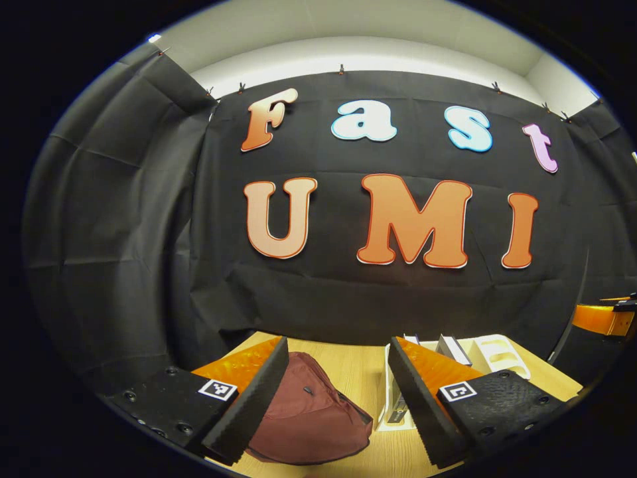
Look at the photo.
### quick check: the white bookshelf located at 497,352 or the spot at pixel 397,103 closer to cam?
the white bookshelf located at 497,352

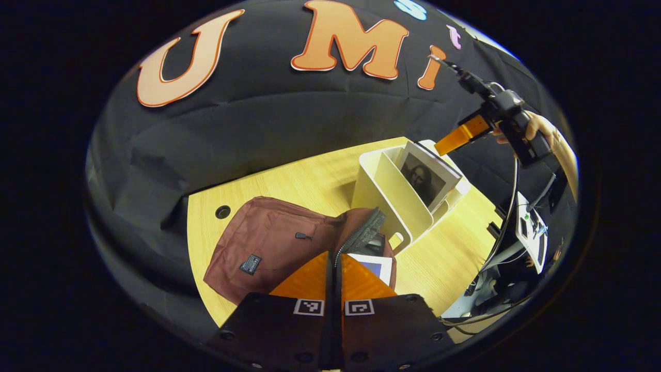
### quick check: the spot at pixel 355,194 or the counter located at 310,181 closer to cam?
the spot at pixel 355,194

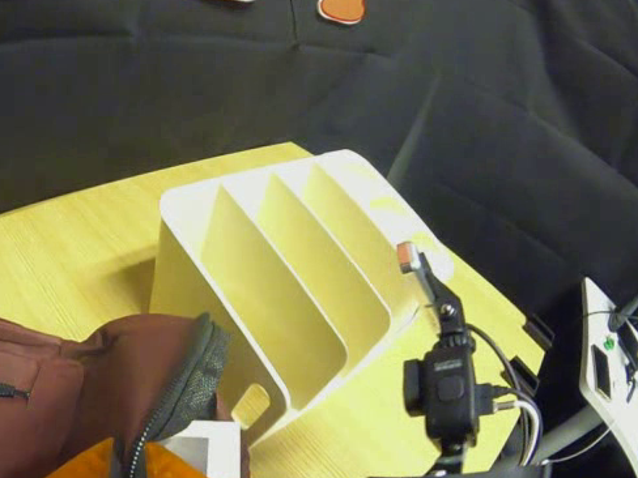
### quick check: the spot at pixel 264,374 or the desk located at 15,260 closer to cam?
the spot at pixel 264,374

